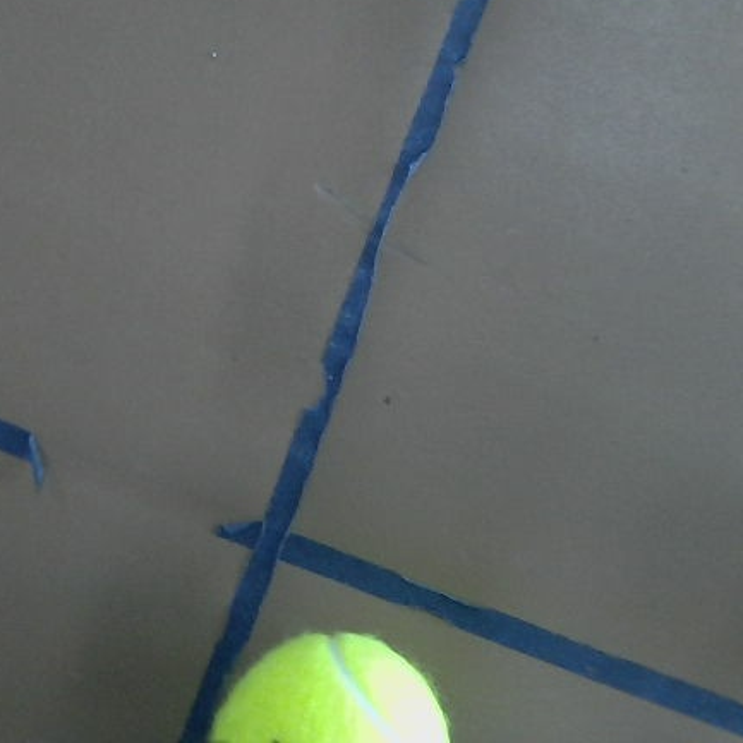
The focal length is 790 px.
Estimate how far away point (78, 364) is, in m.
0.28
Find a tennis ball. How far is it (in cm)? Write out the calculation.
Location: (325, 687)
Edge pixels: (234, 688), (429, 688)
Apparent span = 429 - 234 = 195 px
Real span: about 5.7 cm
Depth = focal length * real span / apparent span = 790 * 5.7 / 195 = 23.1 cm
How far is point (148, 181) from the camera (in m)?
0.28
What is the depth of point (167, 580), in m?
0.27
